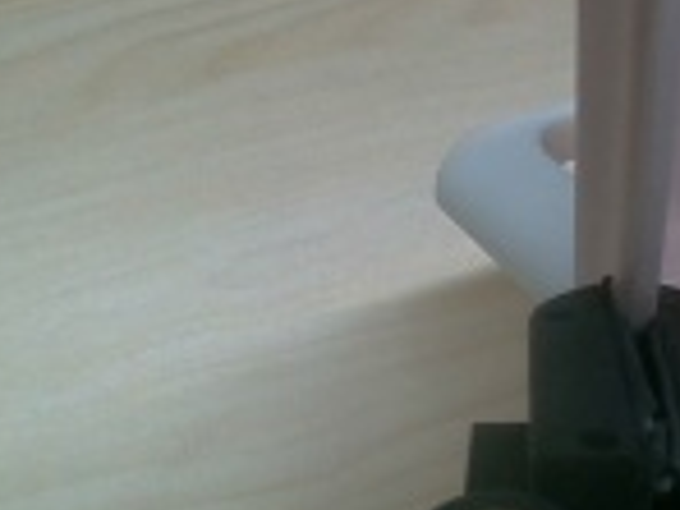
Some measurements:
Estimate the camera's range to the surface at column 121, row 2. I need it in millimetres. 313 mm
the depth at the surface at column 39, row 186 (millimetres)? 304 mm
The surface at column 654, row 484 is how far from the surface at column 121, row 2 (millimetres)? 266 mm
The surface at column 43, row 392 nearer to the lens than the surface at column 654, row 484? No
Not the pixel distance, the real one: how far is the surface at column 167, row 457 from the surface at column 2, row 62 (millimetres)? 122 mm
How far is the surface at column 167, row 457 from me, looking through this camera (millimetres)? 295 mm
What's the length of the vector from the surface at column 39, row 186 to the surface at column 16, row 447 (millimetres)? 73 mm
